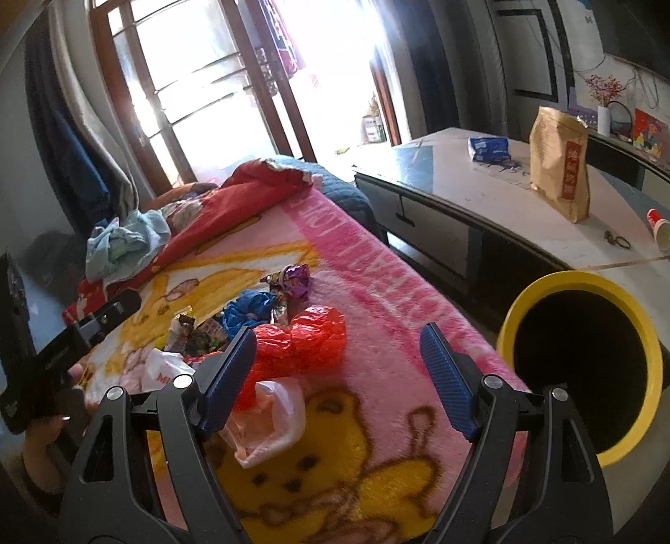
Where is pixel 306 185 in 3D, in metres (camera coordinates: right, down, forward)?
(-0.063, -0.180, 0.553)

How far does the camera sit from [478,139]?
0.762 meters

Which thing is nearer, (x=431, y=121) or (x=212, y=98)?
(x=212, y=98)

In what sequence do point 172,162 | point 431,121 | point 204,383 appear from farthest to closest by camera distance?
point 431,121 > point 172,162 > point 204,383

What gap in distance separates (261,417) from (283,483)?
2.65 inches

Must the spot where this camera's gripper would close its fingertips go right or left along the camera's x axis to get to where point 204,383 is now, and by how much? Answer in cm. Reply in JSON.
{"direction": "left", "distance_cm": 4.4}

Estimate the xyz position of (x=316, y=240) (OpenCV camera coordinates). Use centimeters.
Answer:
(-2.8, -3.9, 38.9)

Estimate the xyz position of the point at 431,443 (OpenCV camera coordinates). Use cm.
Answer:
(7.0, 12.9, 14.6)

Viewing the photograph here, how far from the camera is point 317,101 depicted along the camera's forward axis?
6.892 ft

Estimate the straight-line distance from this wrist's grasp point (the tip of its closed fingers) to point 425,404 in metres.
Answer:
0.108

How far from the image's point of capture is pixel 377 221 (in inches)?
42.74

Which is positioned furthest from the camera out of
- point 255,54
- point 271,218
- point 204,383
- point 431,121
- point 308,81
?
point 308,81

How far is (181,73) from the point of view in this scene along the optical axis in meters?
1.024

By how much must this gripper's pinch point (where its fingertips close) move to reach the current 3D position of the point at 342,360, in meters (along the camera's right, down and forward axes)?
(0.005, 0.049, 0.097)

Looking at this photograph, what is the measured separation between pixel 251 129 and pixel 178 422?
68.39 inches

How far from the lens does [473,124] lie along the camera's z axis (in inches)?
65.84

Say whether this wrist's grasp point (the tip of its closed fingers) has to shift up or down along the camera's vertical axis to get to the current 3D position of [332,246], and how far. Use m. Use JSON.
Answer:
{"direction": "up", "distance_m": 0.065}

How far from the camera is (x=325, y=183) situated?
80.4cm

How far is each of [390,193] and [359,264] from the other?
24.98 inches

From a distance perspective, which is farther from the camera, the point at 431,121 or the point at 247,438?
the point at 431,121

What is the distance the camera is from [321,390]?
208mm

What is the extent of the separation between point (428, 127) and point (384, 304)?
69.31 inches

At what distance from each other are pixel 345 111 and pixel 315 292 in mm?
2743

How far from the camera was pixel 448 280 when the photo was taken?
84.7 centimetres

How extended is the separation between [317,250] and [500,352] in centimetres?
27.5

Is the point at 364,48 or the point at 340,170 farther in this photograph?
the point at 340,170

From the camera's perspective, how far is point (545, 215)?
466 mm
